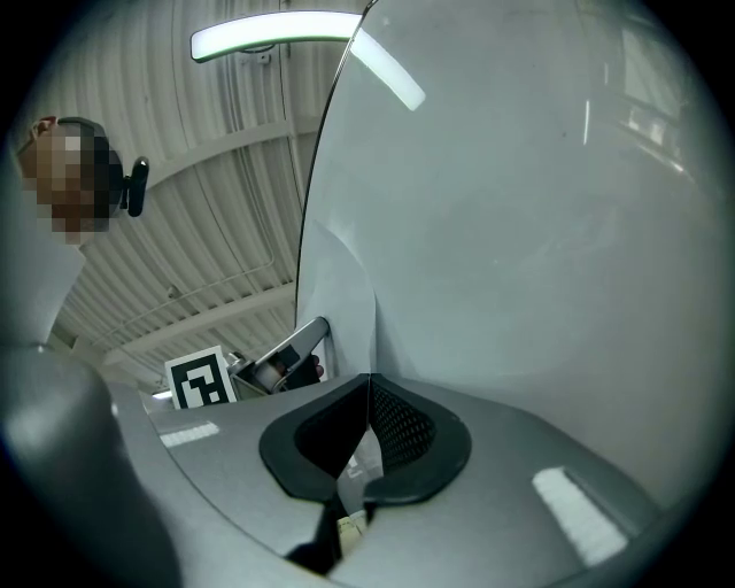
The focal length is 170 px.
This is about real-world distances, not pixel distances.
The distance separating the spot at (x=268, y=185) and the spot at (x=300, y=219) is roughly 43 centimeters.
From the viewpoint of this photo, the spot at (x=261, y=385) is 15 centimeters away.
distance from the spot at (x=261, y=385) to the spot at (x=242, y=227) is roughly 170 centimeters
From where the picture was taken, the spot at (x=262, y=393) is about 14 centimeters away.
